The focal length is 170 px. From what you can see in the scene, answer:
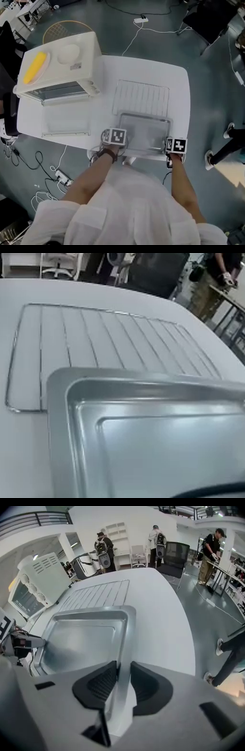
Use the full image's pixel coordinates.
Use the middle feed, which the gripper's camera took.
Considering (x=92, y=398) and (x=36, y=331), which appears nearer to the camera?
(x=92, y=398)

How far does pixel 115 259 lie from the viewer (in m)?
2.507

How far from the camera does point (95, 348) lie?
8.50 inches

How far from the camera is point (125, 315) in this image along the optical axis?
1.068ft

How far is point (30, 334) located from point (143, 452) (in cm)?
18.6

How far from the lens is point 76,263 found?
276.2 centimetres

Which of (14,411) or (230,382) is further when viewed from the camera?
(230,382)

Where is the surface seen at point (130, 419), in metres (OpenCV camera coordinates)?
(0.008, 0.039, 0.156)

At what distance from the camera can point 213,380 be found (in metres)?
0.220

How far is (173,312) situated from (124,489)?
1.419 feet

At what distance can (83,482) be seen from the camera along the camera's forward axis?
0.110 metres

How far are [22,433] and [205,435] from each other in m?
0.181

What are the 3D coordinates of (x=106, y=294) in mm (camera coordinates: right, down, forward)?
(-29, -178, 383)

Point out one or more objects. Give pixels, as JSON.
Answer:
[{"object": "black cable", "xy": [195, 494]}]

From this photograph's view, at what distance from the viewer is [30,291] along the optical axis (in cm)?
29.8

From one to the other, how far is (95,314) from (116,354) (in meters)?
0.108

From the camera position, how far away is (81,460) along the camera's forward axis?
0.119m

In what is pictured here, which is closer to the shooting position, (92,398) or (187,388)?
(92,398)
